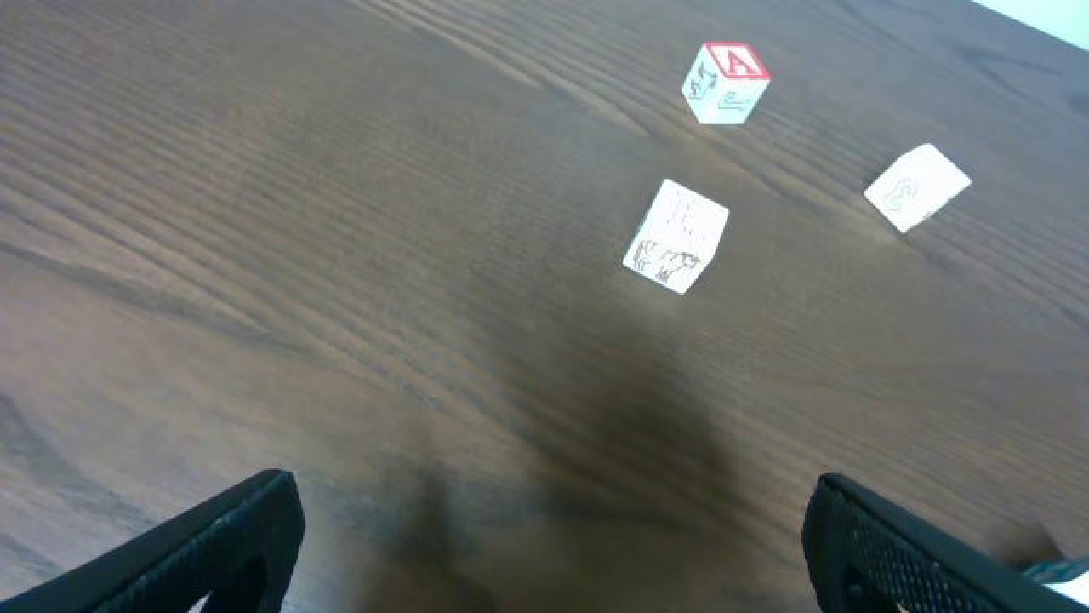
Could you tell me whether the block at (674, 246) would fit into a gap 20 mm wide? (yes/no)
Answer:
No.
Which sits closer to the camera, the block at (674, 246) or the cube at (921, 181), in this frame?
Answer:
block
